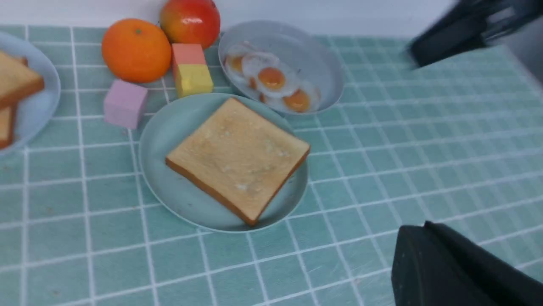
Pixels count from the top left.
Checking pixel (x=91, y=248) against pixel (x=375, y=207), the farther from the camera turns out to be pixel (x=375, y=207).
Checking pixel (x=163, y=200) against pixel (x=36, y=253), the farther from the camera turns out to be pixel (x=163, y=200).
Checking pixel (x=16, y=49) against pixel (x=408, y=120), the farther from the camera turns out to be pixel (x=408, y=120).
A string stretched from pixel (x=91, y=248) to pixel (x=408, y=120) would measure 49.7 centimeters.
